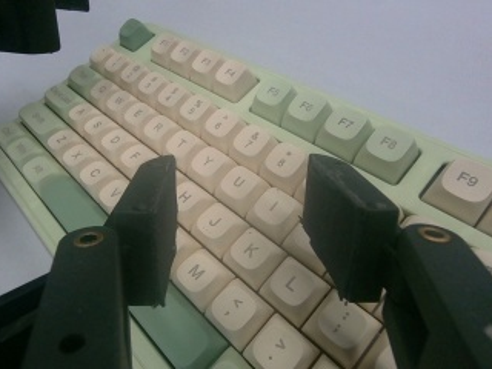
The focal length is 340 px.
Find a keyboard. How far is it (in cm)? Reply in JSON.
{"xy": [160, 96], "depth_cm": 17.9}
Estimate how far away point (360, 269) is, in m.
0.08
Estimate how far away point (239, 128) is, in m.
0.15
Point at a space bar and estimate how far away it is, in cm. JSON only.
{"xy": [192, 343], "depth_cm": 11.0}
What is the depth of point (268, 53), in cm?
24.0
